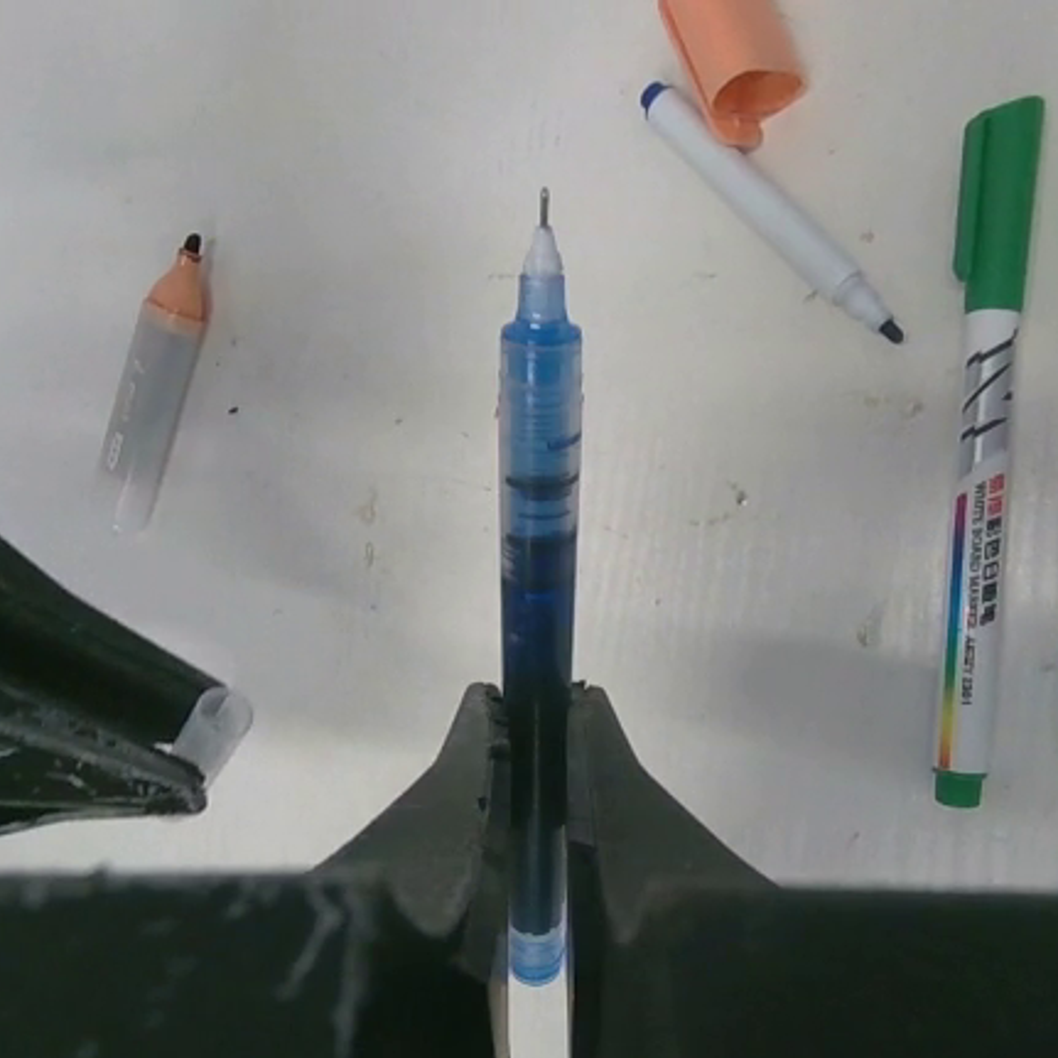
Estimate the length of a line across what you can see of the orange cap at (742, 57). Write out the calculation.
Real size ≈ 2.3 cm
Endpoints: (691, 80), (788, 38)
Size in pixels = sqrt((788 - 691)^2 + (80 - 38)^2) = 106 px
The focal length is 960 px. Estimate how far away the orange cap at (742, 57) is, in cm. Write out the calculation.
Depth = focal length * real size / size in pixels = 960 * 2.3 / 106 = 20.8 cm
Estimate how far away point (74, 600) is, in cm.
18.7
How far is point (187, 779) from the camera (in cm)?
18.9
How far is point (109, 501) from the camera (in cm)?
32.8
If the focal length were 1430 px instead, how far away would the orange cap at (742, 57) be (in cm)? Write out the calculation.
Depth = focal length * real size / size in pixels = 1430 * 2.3 / 106 = 31.0 cm
